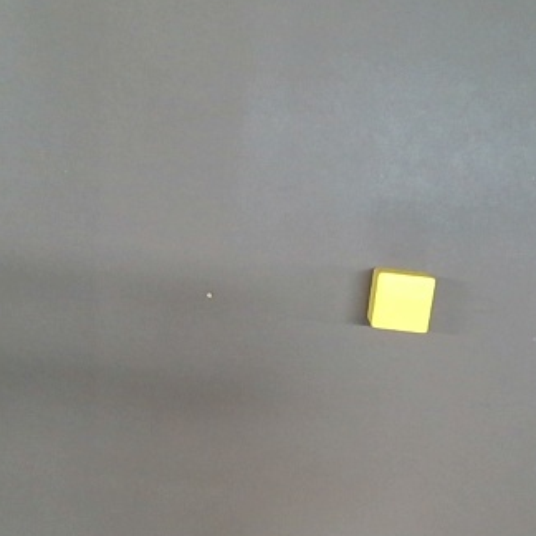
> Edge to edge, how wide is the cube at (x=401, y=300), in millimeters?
Around 57 mm
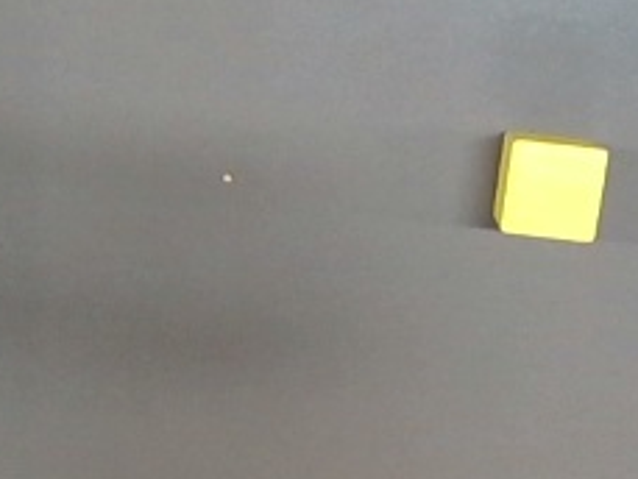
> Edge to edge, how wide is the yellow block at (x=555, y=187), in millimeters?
Around 56 mm
